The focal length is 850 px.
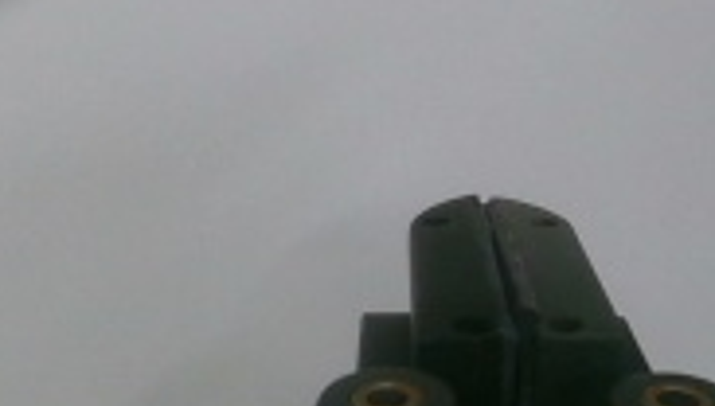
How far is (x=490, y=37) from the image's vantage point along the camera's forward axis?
17.9cm

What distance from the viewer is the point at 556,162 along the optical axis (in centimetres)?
16.1

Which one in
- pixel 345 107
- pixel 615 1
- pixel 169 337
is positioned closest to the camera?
pixel 169 337

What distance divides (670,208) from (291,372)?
0.077 meters

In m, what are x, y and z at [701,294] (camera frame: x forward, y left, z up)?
(0.146, -0.061, -0.016)

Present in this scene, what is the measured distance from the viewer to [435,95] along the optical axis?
0.554ft

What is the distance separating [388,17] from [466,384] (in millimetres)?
112

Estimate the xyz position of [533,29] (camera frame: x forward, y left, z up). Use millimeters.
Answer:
(181, -37, 36)

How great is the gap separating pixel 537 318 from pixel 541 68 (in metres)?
0.098

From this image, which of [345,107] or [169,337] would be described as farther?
[345,107]

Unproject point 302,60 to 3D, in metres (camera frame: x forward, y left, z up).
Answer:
(0.172, 0.010, 0.028)

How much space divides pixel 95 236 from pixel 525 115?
0.272 feet

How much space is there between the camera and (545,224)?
11.7 centimetres

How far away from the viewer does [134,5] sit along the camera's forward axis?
178mm

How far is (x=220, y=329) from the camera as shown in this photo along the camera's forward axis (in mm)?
137

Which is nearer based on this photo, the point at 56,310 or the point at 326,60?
the point at 56,310

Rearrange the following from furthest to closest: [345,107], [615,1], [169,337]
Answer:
[615,1] > [345,107] > [169,337]

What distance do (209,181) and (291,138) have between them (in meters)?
0.018

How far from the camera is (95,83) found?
0.542ft

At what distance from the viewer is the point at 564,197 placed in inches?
6.16

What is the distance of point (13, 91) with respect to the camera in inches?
6.42

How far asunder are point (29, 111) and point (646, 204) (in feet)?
0.375

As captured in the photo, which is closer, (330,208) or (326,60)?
(330,208)
